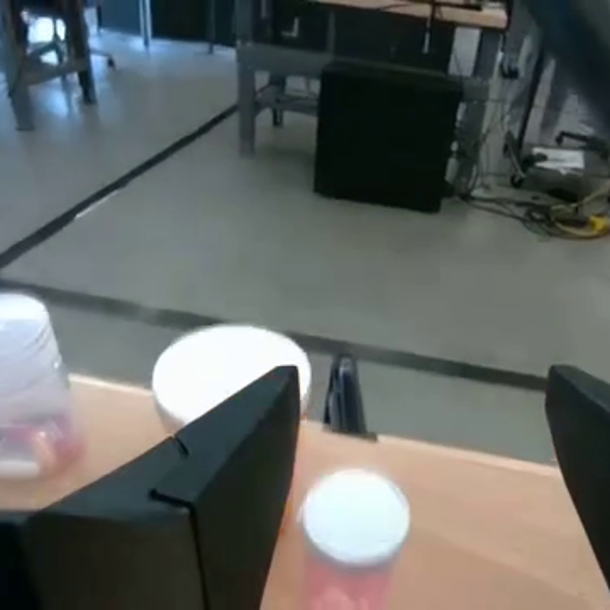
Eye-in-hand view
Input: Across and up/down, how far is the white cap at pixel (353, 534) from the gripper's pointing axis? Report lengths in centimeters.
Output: Left: 1.8cm, then down: 4.0cm
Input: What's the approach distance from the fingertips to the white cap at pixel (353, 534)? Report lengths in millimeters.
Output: 7mm
